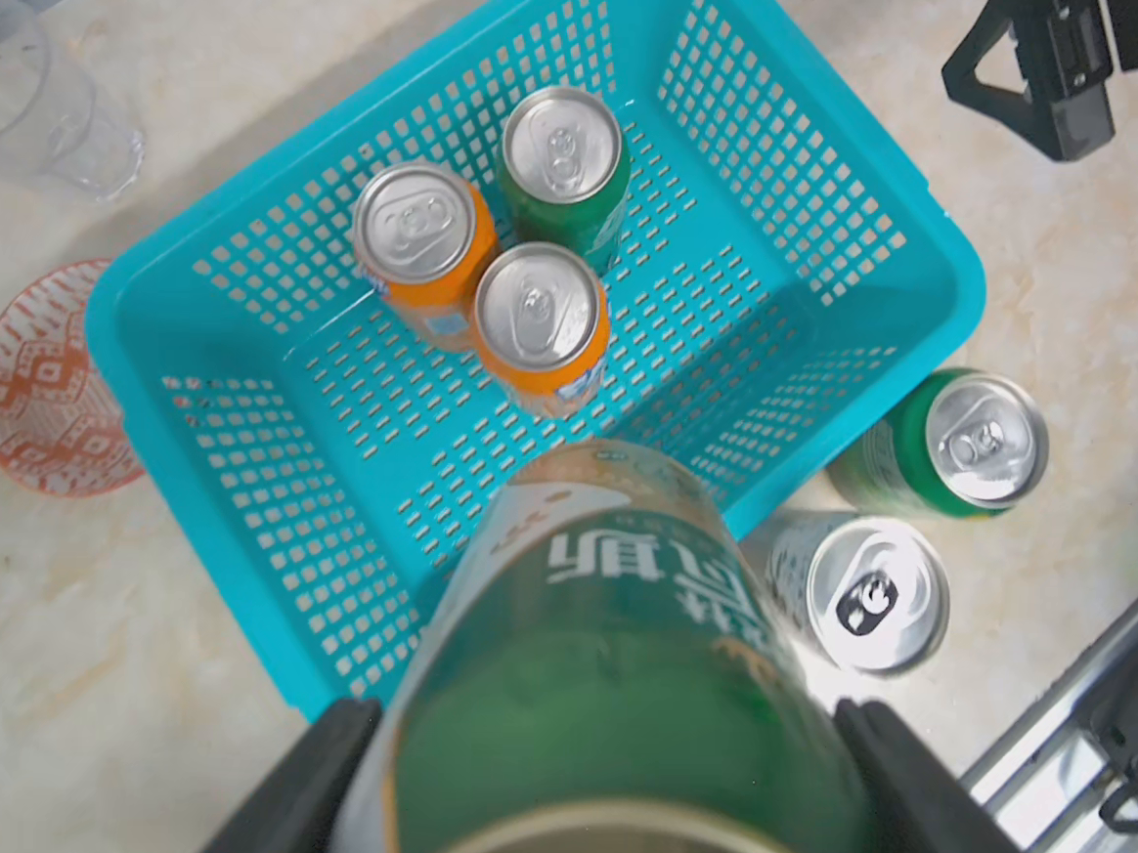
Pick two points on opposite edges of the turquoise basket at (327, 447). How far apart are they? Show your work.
True size ≈ 35.5 cm
Edge pixels: (198, 553), (859, 102)
Apparent size = √((859 − 198)² + (553 − 102)²) = 800 px
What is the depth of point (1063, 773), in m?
0.363
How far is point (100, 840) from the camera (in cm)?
34.7
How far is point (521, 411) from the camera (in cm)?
38.9
